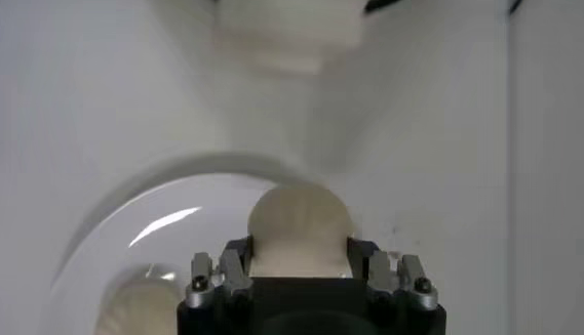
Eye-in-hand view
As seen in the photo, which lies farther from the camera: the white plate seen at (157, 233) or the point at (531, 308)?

The point at (531, 308).

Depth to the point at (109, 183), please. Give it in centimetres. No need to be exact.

It's 35 centimetres away.

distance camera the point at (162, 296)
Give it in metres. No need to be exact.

The camera is 0.34 metres from the point at (162, 296).

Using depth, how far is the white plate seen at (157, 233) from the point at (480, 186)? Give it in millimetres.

I get 398 millimetres.

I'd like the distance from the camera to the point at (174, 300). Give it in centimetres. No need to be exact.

Looks like 34 centimetres.

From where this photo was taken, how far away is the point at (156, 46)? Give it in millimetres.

371 millimetres.

